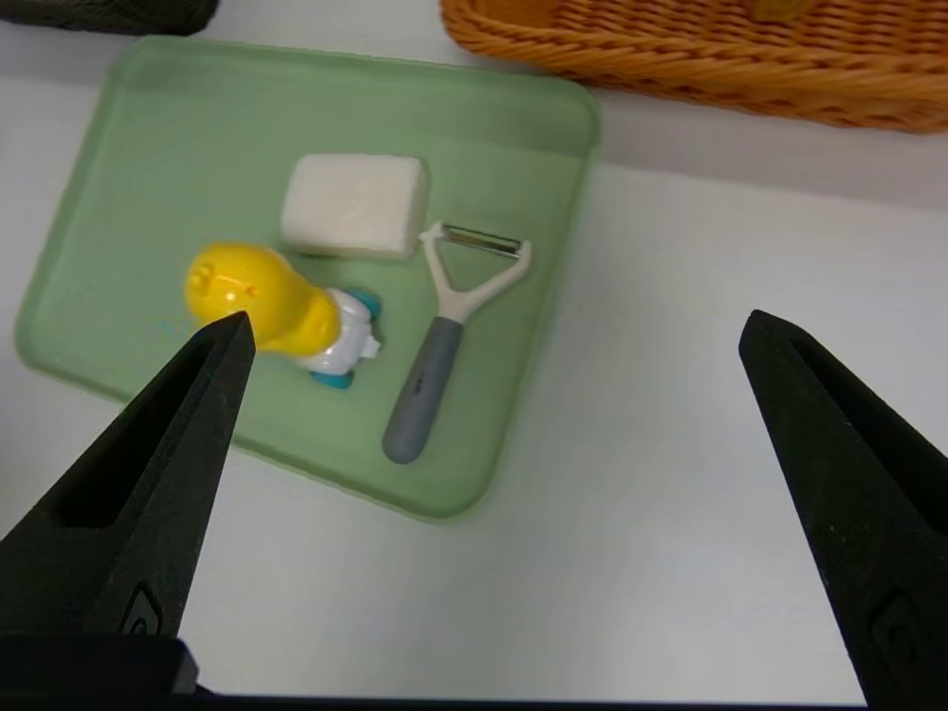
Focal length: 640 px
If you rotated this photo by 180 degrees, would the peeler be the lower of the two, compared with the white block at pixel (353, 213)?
no
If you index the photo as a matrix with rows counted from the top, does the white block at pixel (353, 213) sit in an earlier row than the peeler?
yes
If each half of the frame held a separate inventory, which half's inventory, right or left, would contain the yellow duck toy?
left
